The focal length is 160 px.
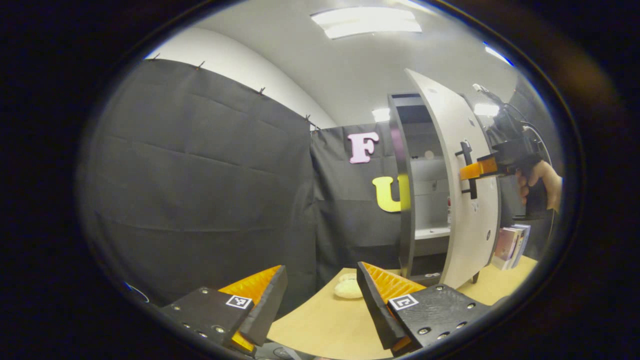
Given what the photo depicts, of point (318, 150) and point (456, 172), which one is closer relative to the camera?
point (456, 172)

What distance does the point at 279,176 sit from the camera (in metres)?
1.103

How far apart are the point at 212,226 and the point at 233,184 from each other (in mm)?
289

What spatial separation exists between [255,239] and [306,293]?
2.230 ft

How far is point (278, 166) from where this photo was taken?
1.122 metres

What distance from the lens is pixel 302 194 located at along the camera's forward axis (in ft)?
4.172

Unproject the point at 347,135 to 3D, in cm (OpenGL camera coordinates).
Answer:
(29.2, 53.4, -154.9)

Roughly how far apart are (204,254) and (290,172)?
88.6 cm

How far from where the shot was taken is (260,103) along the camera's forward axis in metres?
1.081

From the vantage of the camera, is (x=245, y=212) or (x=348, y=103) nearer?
(x=245, y=212)

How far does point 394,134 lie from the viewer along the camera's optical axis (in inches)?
27.76

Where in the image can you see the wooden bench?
[325,320]

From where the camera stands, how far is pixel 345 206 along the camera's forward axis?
1.240m

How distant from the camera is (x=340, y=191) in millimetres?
1324

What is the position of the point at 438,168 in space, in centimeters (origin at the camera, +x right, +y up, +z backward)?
(65.9, 8.2, -70.5)

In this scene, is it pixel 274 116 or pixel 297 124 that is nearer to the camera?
pixel 274 116

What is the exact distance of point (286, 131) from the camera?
1.298 m

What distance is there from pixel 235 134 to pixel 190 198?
0.511 metres
